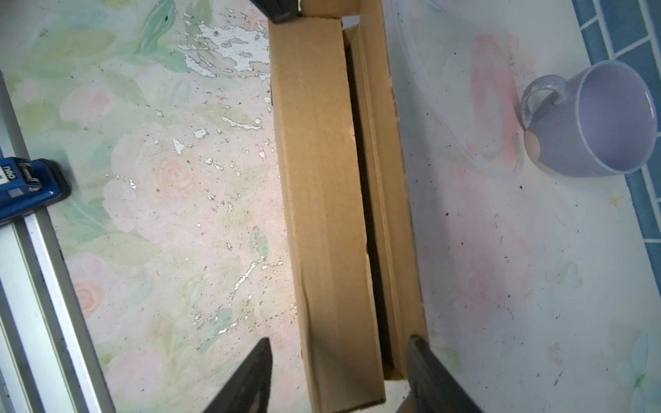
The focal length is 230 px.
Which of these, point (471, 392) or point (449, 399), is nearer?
point (449, 399)

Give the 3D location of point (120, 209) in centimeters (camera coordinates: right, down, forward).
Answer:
(-21.0, -0.6, 22.6)

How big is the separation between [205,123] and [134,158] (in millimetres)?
74

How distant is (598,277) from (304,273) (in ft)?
1.52

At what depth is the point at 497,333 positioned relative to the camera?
303 mm

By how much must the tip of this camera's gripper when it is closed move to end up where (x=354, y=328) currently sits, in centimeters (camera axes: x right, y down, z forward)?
(1.0, 0.3, 2.5)

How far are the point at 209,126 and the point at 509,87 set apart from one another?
391 mm

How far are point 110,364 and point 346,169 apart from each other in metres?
0.28

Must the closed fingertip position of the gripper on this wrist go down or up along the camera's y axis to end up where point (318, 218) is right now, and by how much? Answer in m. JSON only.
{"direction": "up", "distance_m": 0.049}

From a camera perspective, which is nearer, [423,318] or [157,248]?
[423,318]

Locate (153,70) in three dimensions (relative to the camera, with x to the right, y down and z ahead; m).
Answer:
(-0.187, -0.139, 0.238)

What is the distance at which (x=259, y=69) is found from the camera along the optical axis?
0.26 meters

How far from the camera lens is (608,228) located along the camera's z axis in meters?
0.35

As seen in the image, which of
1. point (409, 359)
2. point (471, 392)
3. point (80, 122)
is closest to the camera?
point (409, 359)

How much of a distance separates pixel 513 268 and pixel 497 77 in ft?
0.81

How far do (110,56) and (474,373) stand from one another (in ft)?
1.72

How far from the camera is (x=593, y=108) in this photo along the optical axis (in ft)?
0.99

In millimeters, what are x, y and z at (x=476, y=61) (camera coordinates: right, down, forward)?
(191, -197, 317)

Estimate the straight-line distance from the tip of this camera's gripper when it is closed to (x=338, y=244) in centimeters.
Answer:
4.5

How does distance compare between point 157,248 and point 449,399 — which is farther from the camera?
point 157,248

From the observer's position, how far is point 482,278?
0.30 metres

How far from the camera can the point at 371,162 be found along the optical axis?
0.13 m

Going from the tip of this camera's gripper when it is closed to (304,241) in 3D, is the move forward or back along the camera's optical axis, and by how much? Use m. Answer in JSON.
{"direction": "forward", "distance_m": 0.024}

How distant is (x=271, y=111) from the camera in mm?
259

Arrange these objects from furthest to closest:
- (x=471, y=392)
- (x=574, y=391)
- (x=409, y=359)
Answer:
1. (x=574, y=391)
2. (x=471, y=392)
3. (x=409, y=359)

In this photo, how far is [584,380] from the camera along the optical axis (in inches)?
12.93

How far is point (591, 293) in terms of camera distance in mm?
338
